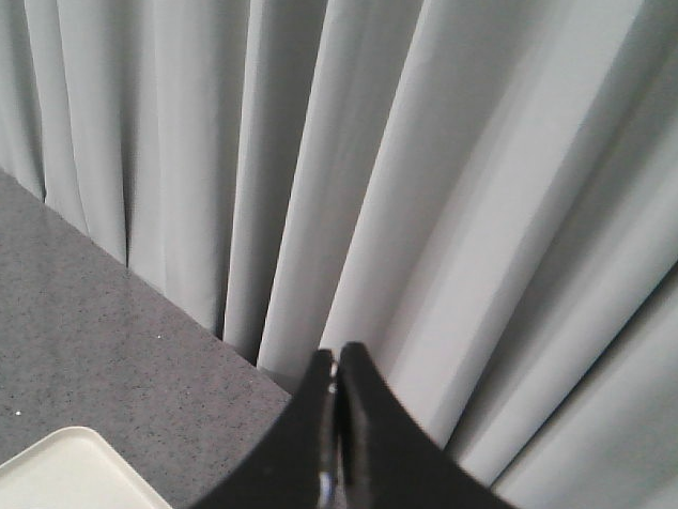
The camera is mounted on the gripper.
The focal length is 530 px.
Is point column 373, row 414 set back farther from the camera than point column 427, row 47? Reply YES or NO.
NO
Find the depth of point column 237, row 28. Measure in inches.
22.2 inches
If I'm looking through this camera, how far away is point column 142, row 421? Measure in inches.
24.5 inches
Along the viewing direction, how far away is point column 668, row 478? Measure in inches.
19.7 inches
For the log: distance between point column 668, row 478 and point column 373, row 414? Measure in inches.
21.5 inches
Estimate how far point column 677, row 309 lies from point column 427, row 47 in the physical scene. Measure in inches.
10.8 inches
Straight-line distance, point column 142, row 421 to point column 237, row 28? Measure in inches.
18.1 inches
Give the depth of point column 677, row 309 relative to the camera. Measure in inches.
15.8 inches
